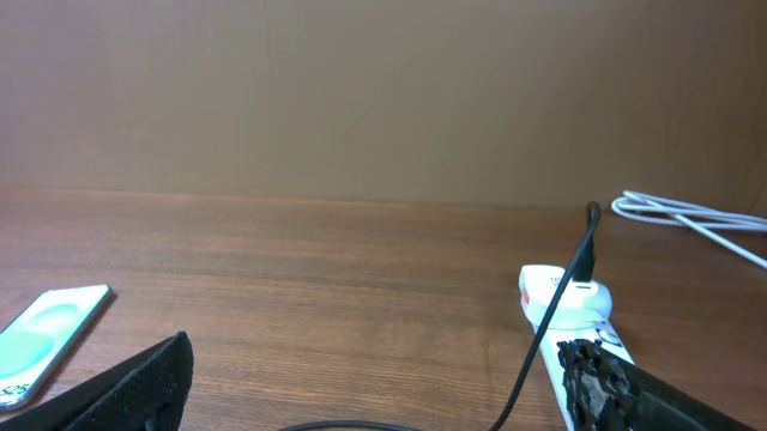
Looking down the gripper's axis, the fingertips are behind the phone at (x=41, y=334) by 19.9 cm.
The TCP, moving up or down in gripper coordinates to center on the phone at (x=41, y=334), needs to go 17.4 cm down.
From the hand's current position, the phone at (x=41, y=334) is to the left.
